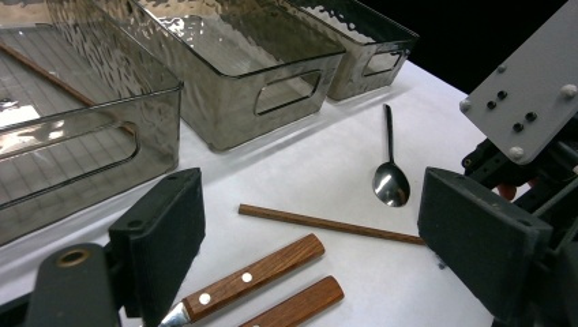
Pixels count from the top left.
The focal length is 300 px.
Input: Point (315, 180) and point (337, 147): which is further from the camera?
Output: point (337, 147)
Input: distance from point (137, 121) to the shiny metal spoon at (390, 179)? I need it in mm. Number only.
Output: 225
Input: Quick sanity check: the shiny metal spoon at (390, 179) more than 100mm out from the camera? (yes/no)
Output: yes
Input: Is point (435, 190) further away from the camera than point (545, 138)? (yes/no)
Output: no
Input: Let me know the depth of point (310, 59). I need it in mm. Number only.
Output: 261
